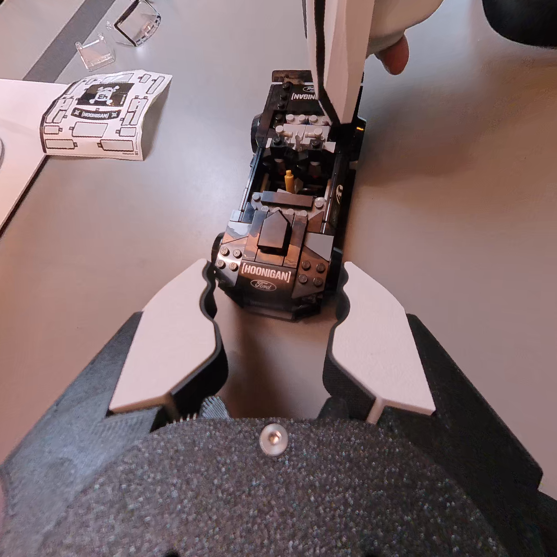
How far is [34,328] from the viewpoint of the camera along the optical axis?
17.6 centimetres

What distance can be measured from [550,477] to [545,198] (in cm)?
15.4

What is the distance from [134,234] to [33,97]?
0.726ft

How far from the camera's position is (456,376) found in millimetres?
67

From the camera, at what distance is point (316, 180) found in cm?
16.2

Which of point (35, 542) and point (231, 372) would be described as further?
point (231, 372)

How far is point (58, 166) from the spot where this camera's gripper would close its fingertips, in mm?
240

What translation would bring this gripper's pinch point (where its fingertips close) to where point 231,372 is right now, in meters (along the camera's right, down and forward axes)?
(-0.028, 0.069, 0.004)

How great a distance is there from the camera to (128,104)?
21.3 centimetres

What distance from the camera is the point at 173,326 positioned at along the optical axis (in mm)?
81

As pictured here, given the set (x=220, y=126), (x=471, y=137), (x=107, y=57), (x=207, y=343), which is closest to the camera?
(x=207, y=343)

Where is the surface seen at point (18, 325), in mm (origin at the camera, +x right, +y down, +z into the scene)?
(-199, 36, 178)

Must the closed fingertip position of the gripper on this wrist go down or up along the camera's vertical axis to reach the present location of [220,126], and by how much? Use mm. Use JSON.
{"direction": "up", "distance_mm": 123}

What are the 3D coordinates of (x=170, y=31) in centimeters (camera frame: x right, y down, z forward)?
(-11.6, -26.6, 25.1)

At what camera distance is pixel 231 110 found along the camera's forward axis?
20.7 centimetres

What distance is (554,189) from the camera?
0.148 m

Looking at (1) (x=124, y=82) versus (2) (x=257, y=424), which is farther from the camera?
(1) (x=124, y=82)

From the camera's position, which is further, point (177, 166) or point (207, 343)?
point (177, 166)

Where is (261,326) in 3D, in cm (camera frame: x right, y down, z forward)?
(-1.1, 3.1, 15.2)

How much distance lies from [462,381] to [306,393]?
89 millimetres

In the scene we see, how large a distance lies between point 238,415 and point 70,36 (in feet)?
1.482

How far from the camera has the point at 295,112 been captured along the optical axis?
0.537 ft

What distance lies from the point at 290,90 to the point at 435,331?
0.616 feet

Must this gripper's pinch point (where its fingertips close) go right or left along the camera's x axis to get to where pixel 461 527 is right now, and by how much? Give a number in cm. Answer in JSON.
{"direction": "right", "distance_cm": 3.1}

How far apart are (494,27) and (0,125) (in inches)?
18.35

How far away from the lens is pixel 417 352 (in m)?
0.074

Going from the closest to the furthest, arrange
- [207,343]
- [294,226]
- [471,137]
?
[207,343], [294,226], [471,137]
